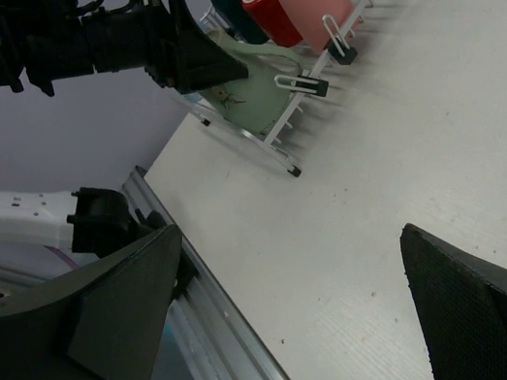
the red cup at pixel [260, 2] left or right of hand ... left
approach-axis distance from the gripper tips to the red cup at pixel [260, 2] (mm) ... 416
